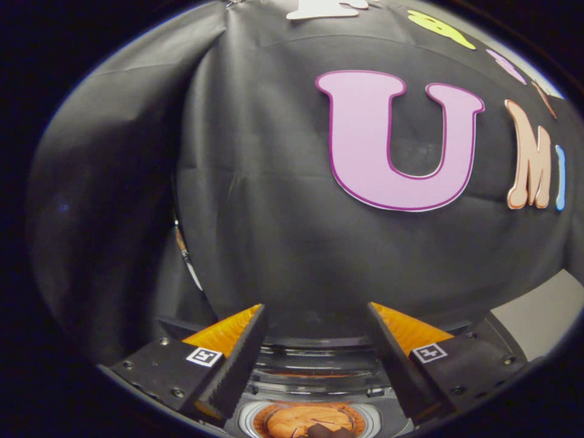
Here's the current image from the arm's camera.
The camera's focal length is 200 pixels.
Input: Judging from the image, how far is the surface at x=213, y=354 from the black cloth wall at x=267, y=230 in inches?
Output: 11.8 inches
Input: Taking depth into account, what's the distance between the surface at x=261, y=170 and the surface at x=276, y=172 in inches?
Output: 1.1 inches
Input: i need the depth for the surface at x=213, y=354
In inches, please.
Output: 2.7 inches
